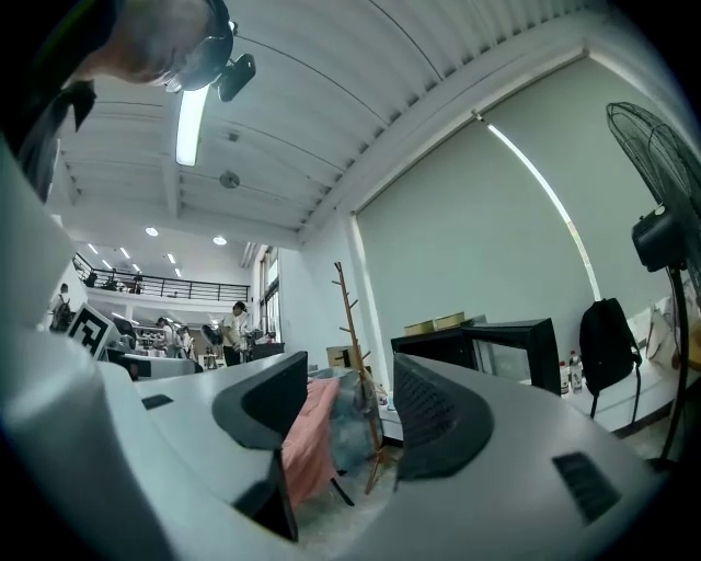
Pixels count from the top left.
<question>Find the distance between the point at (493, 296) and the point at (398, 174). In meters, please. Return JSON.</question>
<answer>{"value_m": 1.45}</answer>
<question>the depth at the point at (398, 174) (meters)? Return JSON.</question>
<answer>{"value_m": 1.57}</answer>
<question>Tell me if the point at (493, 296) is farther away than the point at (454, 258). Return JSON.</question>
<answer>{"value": false}</answer>
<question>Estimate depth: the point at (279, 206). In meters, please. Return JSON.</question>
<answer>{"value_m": 2.15}</answer>
